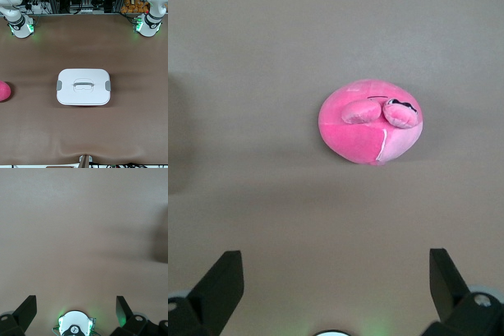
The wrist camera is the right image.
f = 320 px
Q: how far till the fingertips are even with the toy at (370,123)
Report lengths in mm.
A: 344 mm ahead.
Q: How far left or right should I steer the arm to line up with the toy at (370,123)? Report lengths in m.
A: Should be 0.035 m to the right.
